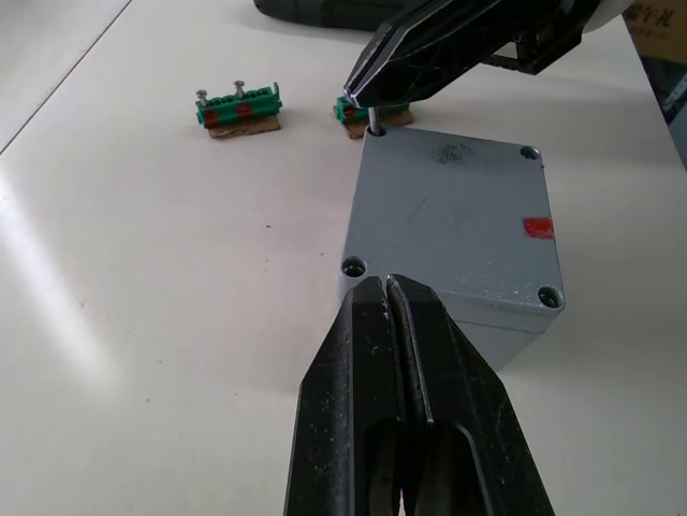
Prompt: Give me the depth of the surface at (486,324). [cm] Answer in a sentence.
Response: The surface at (486,324) is at a depth of 14.0 cm.

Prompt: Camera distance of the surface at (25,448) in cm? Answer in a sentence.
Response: In this image, the depth of the surface at (25,448) is roughly 15.7 cm.

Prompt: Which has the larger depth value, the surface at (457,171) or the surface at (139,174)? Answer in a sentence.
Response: Of the surface at (457,171) and the surface at (139,174), the one farther from the camera is the surface at (139,174).

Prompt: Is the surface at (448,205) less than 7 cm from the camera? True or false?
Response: False.

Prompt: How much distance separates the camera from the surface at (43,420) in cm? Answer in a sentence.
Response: From where the picture was taken, the surface at (43,420) is about 16.2 cm away.

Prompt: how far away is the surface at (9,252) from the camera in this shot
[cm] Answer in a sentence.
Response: Along the camera's viewing axis, the surface at (9,252) is 20.3 cm out.

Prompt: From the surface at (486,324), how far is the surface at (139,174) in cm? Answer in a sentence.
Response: The distance from the surface at (486,324) to the surface at (139,174) is 19.5 cm.

